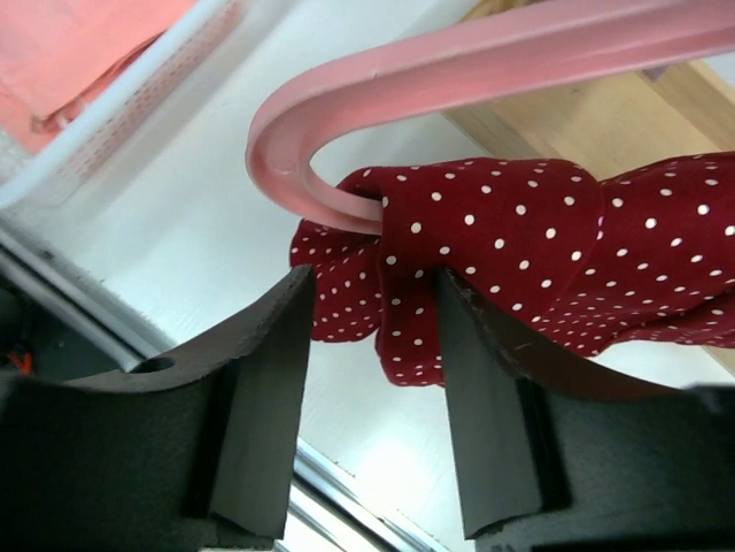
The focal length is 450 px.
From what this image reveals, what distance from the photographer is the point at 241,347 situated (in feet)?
0.280

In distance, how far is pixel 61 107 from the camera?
15.08 inches

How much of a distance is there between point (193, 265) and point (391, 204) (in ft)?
1.071

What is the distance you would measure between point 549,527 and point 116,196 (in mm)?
460

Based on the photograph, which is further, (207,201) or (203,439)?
(207,201)

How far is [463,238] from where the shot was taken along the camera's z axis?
0.483 ft

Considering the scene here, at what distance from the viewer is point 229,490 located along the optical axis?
0.078 meters

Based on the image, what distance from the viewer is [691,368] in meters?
0.457

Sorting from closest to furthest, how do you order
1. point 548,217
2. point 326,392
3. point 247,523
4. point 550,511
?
1. point 550,511
2. point 247,523
3. point 548,217
4. point 326,392

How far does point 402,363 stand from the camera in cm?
18.1

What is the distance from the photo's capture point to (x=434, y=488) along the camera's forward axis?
15.47 inches

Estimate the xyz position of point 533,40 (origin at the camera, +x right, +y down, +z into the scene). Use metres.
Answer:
(0.038, -0.057, 0.106)

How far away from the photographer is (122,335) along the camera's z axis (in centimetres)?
37.6

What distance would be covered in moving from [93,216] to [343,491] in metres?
0.332

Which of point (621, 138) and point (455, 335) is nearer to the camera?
point (455, 335)

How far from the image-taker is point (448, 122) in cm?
49.6

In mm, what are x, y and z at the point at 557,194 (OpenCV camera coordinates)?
(61, -28, 148)

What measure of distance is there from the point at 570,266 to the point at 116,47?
44.7 cm

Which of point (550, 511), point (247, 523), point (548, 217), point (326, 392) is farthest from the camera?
point (326, 392)

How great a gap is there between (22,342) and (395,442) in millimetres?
314

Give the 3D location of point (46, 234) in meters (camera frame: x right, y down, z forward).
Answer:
(-0.286, -0.040, 0.391)

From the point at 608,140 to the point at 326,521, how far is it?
497 millimetres

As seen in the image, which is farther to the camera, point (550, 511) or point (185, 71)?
point (185, 71)
